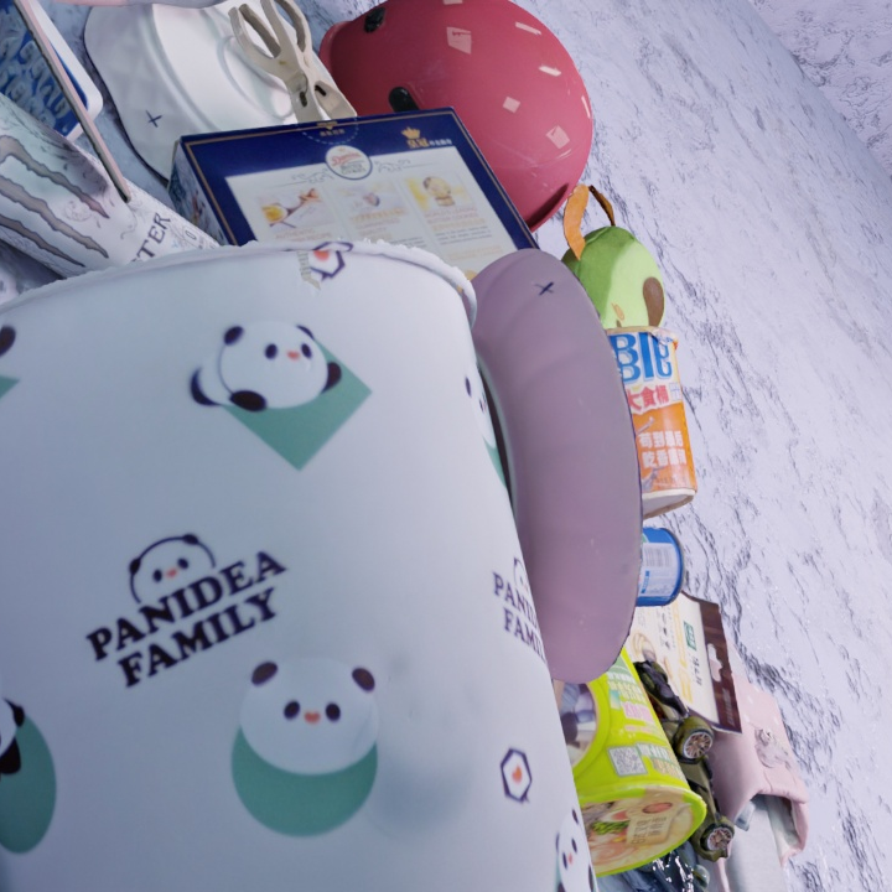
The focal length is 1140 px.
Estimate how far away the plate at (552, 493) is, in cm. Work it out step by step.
Edges: (519, 250), (613, 660)
Physical size ≈ 18.6 cm
Size in the image = √((613 - 519)² + (660 - 250)²) = 421 px
Distance from the camera = focal length · physical size / size in the image = 1140 · 18.6 / 421 = 50.4 cm
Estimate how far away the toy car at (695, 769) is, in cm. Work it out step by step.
Edges: (654, 662), (717, 860)
Physical size ≈ 13.1 cm
Size in the image = √((717 - 654)² + (860 - 662)²) = 208 px
Distance from the camera = focal length · physical size / size in the image = 1140 · 13.1 / 208 = 71.8 cm
